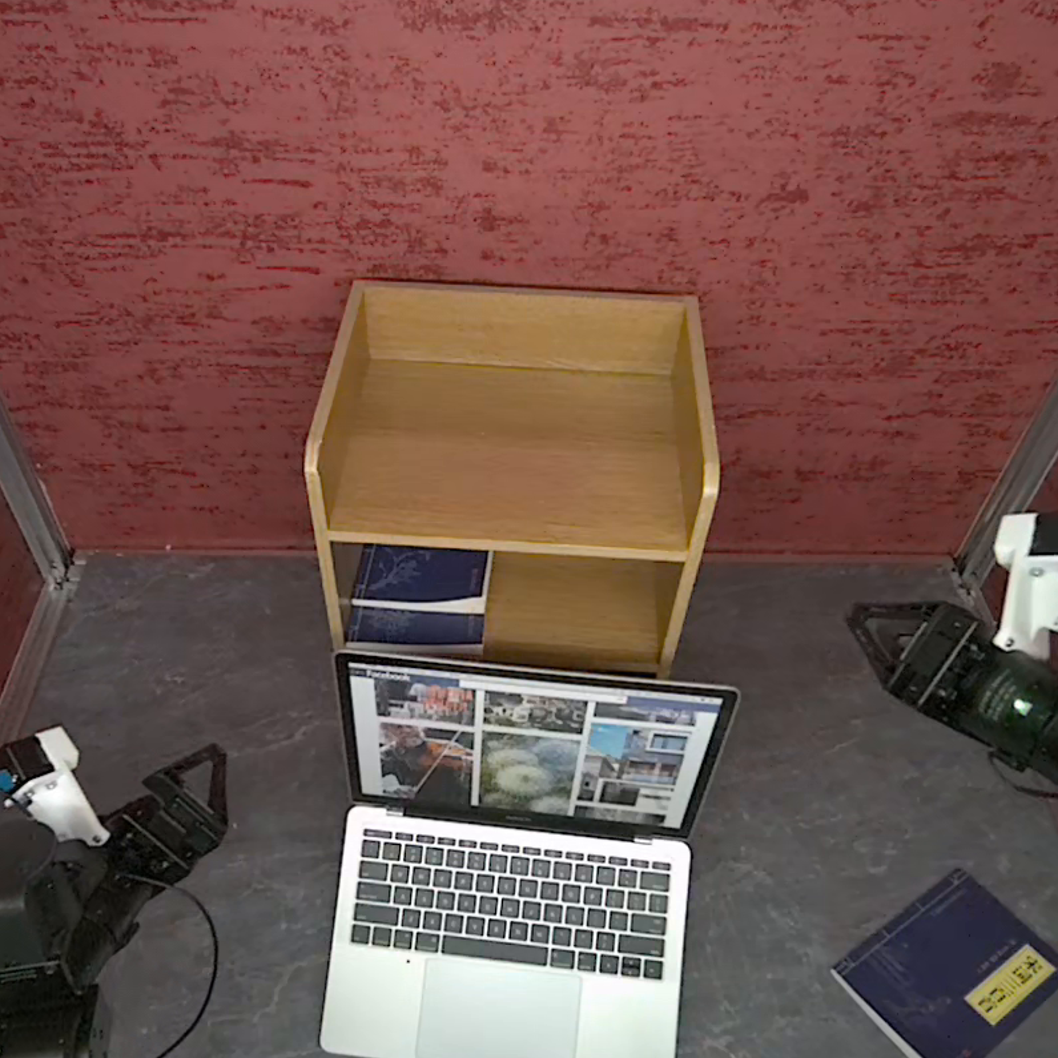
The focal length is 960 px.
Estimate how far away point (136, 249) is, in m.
0.950
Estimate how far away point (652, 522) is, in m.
0.803
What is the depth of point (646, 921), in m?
0.841
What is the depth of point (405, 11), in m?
0.787
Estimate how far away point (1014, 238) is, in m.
0.943
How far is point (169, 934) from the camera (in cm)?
92.8
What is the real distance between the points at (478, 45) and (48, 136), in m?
0.395
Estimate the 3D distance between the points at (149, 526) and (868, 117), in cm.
91.3
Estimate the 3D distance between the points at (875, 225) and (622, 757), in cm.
58.5
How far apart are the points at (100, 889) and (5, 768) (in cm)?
10.6
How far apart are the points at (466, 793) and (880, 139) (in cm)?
69.3
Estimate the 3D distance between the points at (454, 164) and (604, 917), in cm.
69.1
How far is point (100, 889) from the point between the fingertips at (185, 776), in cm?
13.9
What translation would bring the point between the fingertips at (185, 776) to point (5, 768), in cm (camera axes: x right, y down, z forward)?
-8.9, -2.0, -10.9
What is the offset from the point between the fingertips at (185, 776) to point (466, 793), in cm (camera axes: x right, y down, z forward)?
22.1, 2.5, 7.2
